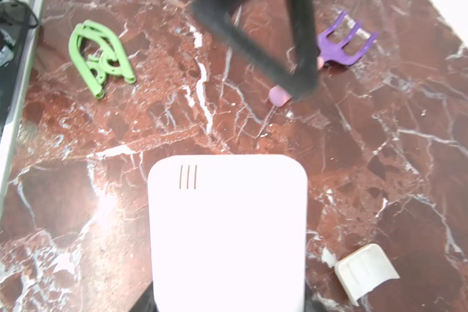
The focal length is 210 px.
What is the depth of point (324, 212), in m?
0.24
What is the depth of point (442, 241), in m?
0.24
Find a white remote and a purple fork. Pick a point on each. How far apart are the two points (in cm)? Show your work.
White remote: at (226, 229), depth ≈ 6.8 cm
Purple fork: at (336, 52), depth ≈ 32.5 cm
Difference in the image plane ≈ 25.4 cm
Depth difference = 32.5 - 6.8 = 25.7 cm
Straight-line distance = √(difference in the image plane² + depth difference²) = √(25.4² + 25.7²) = 36.1 cm
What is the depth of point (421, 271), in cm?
22.5
